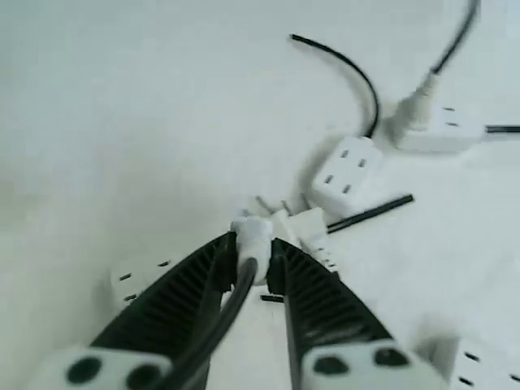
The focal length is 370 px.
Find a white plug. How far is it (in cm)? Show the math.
Pixel: (354, 158)
Opposite edges: (323, 209), (366, 138)
Apparent span = sqrt((366 - 323)^2 + (209 - 138)^2) = 83 px
Physical span: about 5.2 cm
Depth = focal length * physical span / apparent span = 370 * 5.2 / 83 = 23.2 cm
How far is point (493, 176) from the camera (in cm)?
24.2
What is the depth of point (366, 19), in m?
0.310
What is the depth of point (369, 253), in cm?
22.3
